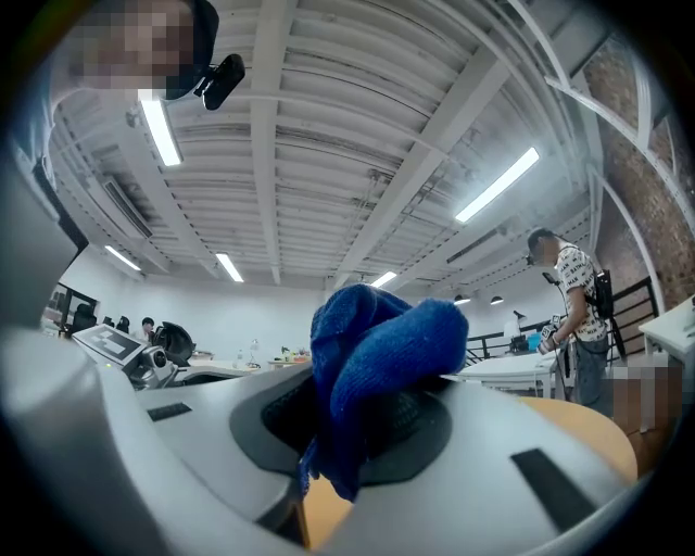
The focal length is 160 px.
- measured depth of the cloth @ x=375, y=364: 6.7 cm.
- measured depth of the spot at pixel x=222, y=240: 267.6 cm.
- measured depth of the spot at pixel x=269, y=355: 316.2 cm.
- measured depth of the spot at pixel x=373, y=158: 154.3 cm.
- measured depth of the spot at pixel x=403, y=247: 312.3 cm.
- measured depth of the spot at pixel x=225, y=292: 329.3 cm.
